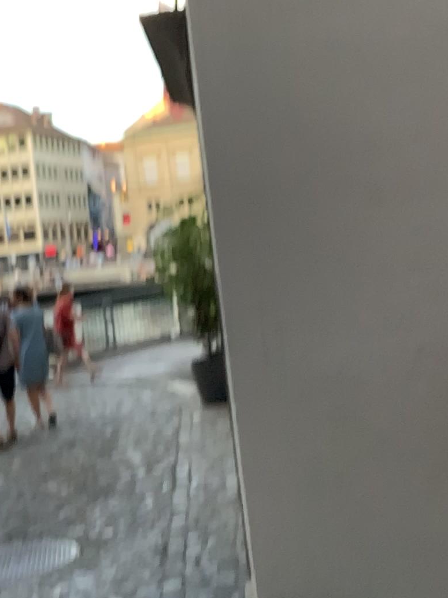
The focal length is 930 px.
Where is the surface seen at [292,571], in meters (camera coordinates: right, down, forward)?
(0.18, 0.70, 2.47)

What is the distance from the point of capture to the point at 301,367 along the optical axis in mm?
2429

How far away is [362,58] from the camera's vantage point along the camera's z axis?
7.70ft

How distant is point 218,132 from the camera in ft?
7.96

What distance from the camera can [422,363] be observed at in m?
2.41

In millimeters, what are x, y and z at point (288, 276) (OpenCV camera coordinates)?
(166, -60, 2417)

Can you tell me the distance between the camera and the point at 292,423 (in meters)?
2.44

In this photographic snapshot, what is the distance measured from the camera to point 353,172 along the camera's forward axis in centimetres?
238

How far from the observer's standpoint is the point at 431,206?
237 cm

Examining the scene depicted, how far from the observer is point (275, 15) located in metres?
2.36

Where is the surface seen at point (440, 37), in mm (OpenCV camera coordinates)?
(542, -656, 2322)

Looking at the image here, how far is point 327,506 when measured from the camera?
245cm
